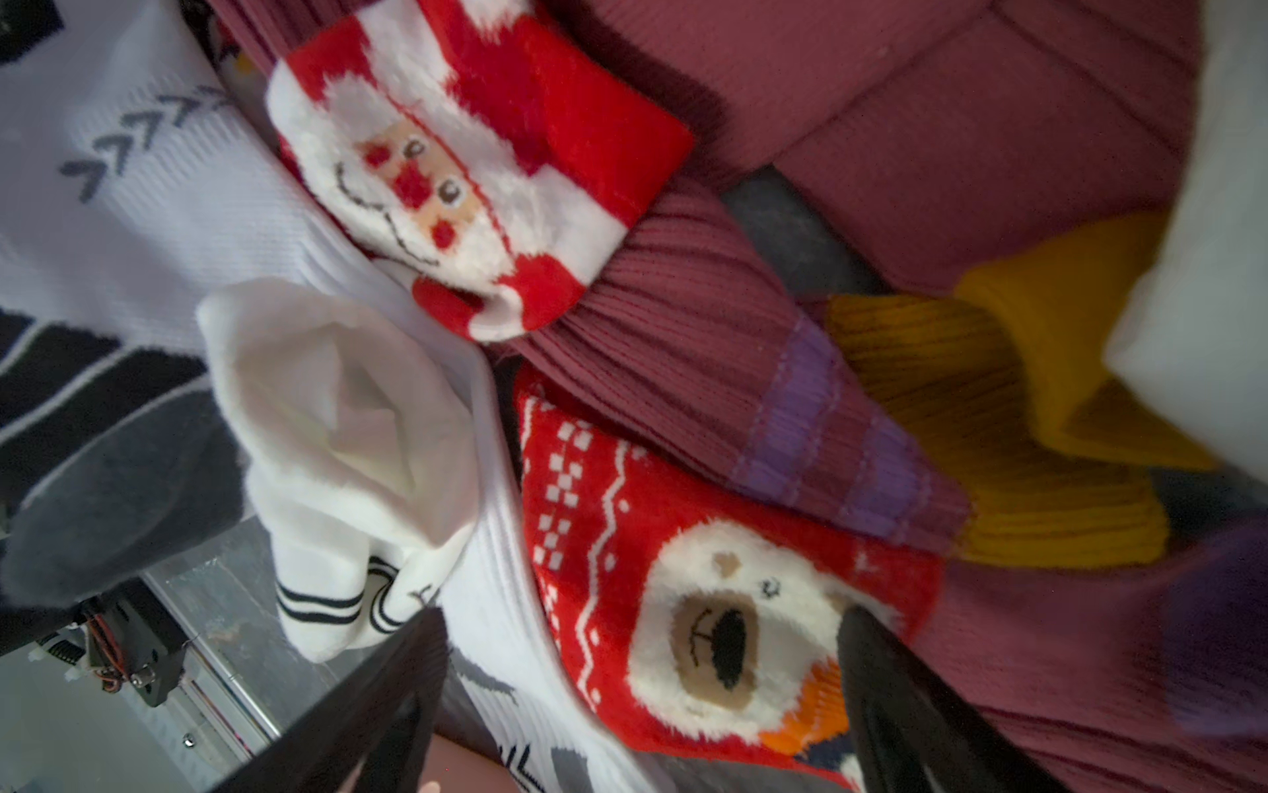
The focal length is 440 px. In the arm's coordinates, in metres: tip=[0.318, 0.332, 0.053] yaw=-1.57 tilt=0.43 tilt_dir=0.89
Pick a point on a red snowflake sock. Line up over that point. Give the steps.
Red snowflake sock: at (697, 590)
Where the gripper would land: (649, 617)
Error right in the picture ~ 0.011 m
Error up in the picture ~ 0.008 m
Picture right, in the arm's axes = (cos(yaw), sin(yaw)) = (cos(-1.57), sin(-1.57)) = (0.001, -1.000)
Picture up, in the arm's axes = (-sin(yaw), cos(yaw)) = (1.000, 0.001)
Move = error right * picture right + error up * picture up = 0.011 * (0.001, -1.000) + 0.008 * (1.000, 0.001) = (0.008, -0.011) m
New position = tip + move = (0.318, 0.332) + (0.008, -0.011) = (0.326, 0.321) m
Length of the move = sqrt(0.008**2 + (-0.011)**2) = 0.014 m
Lined up already (within 0.02 m)? 0.014 < 0.02, so yes
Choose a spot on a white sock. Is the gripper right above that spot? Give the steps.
White sock: at (345, 414)
Where the gripper would land: (649, 617)
Error right in the picture ~ -0.062 m
Error up in the picture ~ 0.044 m
Picture right, in the arm's axes = (cos(yaw), sin(yaw)) = (cos(-1.57), sin(-1.57)) = (0.001, -1.000)
Picture up, in the arm's axes = (-sin(yaw), cos(yaw)) = (1.000, 0.001)
Move = error right * picture right + error up * picture up = -0.062 * (0.001, -1.000) + 0.044 * (1.000, 0.001) = (0.044, 0.062) m
New position = tip + move = (0.318, 0.332) + (0.044, 0.062) = (0.362, 0.394) m
Length of the move = sqrt(0.044**2 + 0.062**2) = 0.076 m
Lined up (within 0.02 m)? 0.076 >= 0.02, so no
